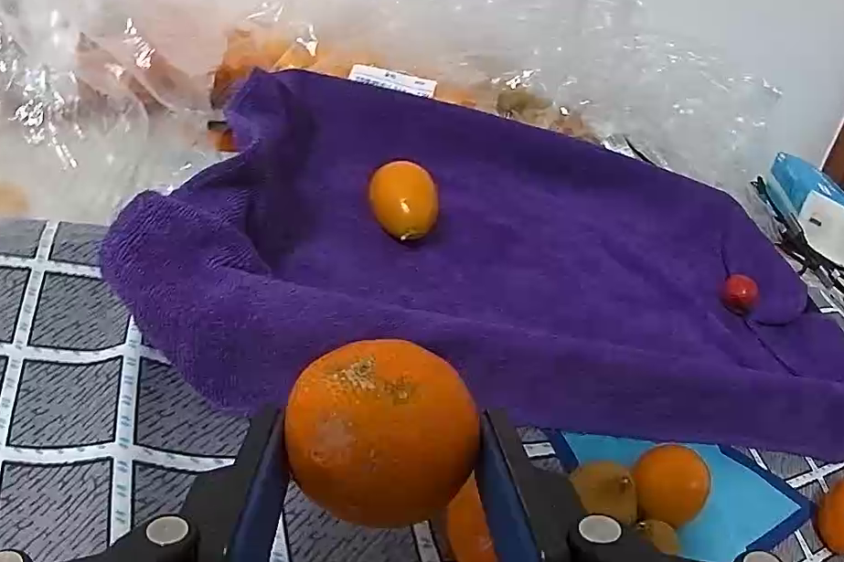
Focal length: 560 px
Query: When painting this scene from back to front, would the small oval orange fruit at (402, 192) be painted before the large orange at (378, 418)?
Result: Yes
Query: Would a depth camera at this viewpoint give the small oval orange fruit at (402, 192) a lesser depth reading than the large orange at (378, 418)?
Result: No
